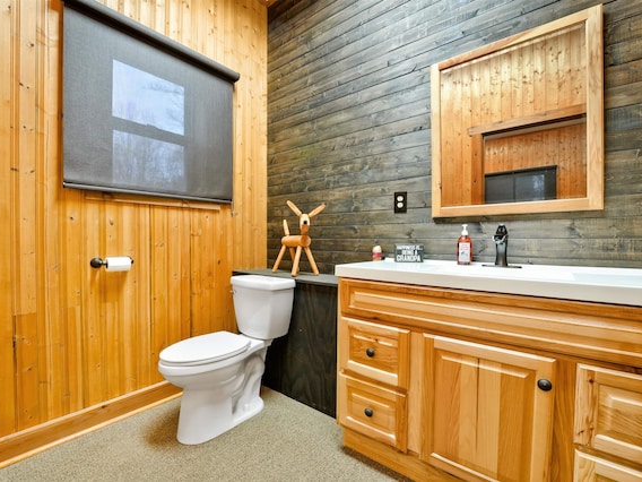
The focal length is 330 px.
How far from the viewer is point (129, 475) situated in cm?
134

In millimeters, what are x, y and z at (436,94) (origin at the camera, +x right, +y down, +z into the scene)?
(612, -780, 1760)

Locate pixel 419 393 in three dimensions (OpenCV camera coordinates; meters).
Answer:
(0.39, 0.60, 1.30)

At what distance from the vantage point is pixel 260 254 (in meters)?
2.56

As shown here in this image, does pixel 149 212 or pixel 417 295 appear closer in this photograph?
pixel 417 295

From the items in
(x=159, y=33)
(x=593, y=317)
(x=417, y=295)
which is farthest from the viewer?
(x=159, y=33)

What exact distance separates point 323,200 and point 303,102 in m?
0.76

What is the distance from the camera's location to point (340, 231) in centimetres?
216

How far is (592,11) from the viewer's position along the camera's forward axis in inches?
54.7

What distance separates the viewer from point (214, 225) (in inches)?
87.7

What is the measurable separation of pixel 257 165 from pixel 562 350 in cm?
217

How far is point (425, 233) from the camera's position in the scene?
1.83m

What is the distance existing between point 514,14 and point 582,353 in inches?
59.6

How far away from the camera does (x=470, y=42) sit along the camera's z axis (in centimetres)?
169

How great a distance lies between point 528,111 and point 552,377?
46.0 inches

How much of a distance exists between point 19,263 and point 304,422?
1.60 metres

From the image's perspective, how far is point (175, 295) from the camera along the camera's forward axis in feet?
6.61

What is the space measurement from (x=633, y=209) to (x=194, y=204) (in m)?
2.21

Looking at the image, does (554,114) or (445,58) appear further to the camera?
(445,58)

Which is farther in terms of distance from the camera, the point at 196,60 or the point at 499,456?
the point at 196,60

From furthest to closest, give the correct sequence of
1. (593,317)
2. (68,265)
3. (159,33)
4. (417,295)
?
(159,33) > (68,265) > (417,295) > (593,317)

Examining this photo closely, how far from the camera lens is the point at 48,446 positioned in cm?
150

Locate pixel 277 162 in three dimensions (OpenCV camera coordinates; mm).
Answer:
(-349, -619, 2548)
